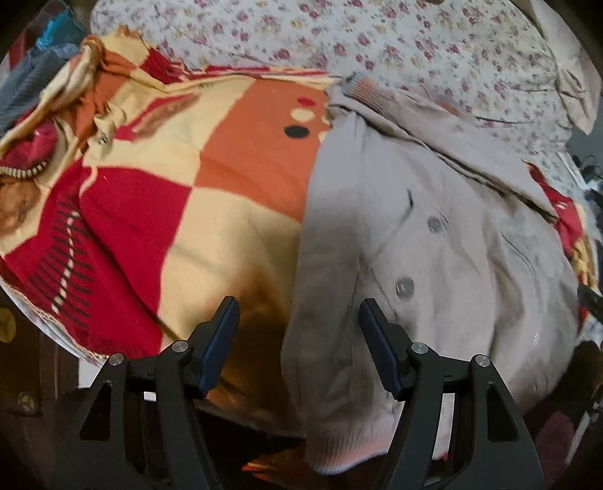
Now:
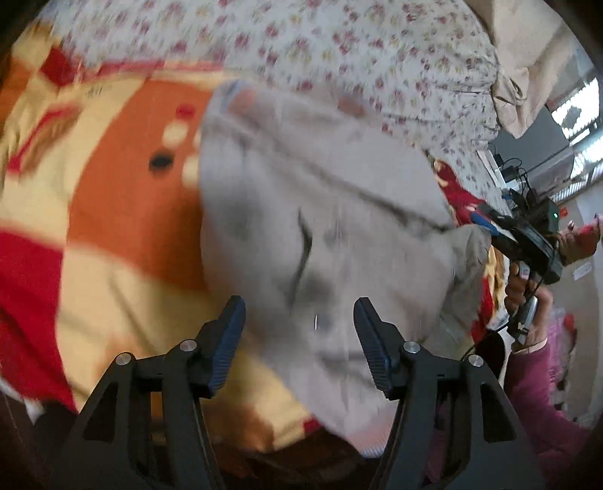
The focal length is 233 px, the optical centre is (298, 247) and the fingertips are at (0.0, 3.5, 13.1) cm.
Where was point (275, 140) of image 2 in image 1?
[398, 119]
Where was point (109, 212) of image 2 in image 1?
[244, 163]
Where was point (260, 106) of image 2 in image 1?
[380, 92]
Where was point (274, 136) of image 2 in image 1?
[394, 118]
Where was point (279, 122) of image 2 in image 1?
[400, 104]
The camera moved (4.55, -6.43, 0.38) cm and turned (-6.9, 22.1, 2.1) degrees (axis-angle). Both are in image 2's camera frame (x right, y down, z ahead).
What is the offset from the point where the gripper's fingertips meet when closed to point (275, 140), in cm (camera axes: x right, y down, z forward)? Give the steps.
Match in image 1: (398, 119)
Lens distortion: too large to triangulate
Depth by eye ≈ 22.5 cm
Right of the camera ≈ -2.4 cm
Down from the camera ≈ -11.2 cm
Offset = (right, down, depth) - fingertips = (-2.4, -11.2, 22.5) - (0.0, 3.5, 13.1) = (-2.4, -14.7, 9.4) cm
If I closed now, would that point be between the fingertips? no
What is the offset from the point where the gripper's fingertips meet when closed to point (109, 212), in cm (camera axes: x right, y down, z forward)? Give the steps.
Match in image 1: (244, 163)
Lens distortion: large, but it mostly cancels out here
Corrected for the turn = (244, 163) rotated by (6.9, -22.1, -2.1) degrees = (122, 113)
Disparity in y = 113 - 212 = -99 px
Pixels from centre = 113 - 247 = -134 px
Depth = (focal length · move down - pixels from centre · move ahead) / disparity = (233 · (-6.43) - (-134) · 0.38) / (-99) = (-1498.19 - (-50.92)) / (-99) = -1447.27 / (-99) = 14.6 cm
Right of the camera ≈ -15.9 cm
Down from the camera ≈ -3.0 cm
Offset = (right, down, depth) - fingertips = (-15.9, -3.0, 14.6) - (0.0, 3.5, 13.1) = (-15.9, -6.5, 1.5) cm
If I closed now, would that point be between the fingertips? no
